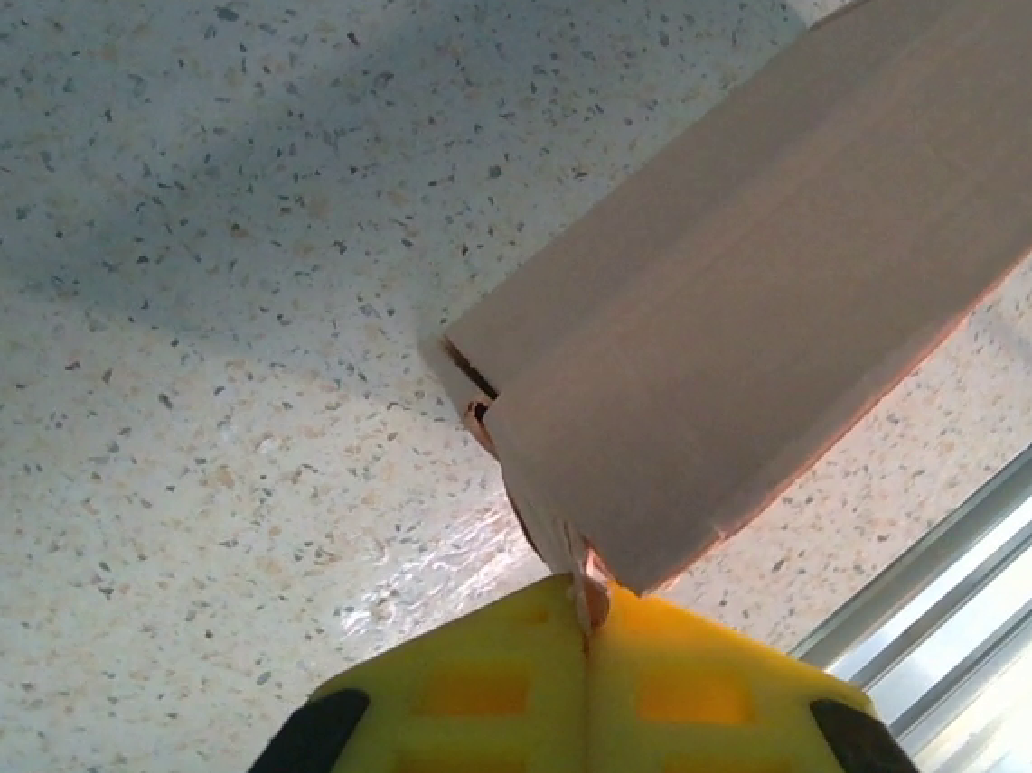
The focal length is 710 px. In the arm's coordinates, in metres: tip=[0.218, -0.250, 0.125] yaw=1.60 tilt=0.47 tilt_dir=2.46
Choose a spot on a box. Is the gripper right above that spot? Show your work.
Box: at (772, 340)
Where the gripper would land: (465, 435)
Offset right in the image ≈ 0.019 m
Offset up in the image ≈ 0.037 m
Image right, in the arm's axes = (cos(yaw), sin(yaw)) = (cos(1.60), sin(1.60)) = (-0.029, 1.000)
Image up, in the arm's axes = (-sin(yaw), cos(yaw)) = (-1.000, -0.029)
Move = offset right · image right + offset up · image up = 0.019 · (-0.029, 1.000) + 0.037 · (-1.000, -0.029) = (-0.038, 0.018) m
Target = tip + move = (0.218, -0.250) + (-0.038, 0.018) = (0.180, -0.232) m
Length of the move = √((-0.038)² + 0.018²) = 0.042 m
Lined up (within 0.02 m)? 0.042 ≥ 0.02, so no
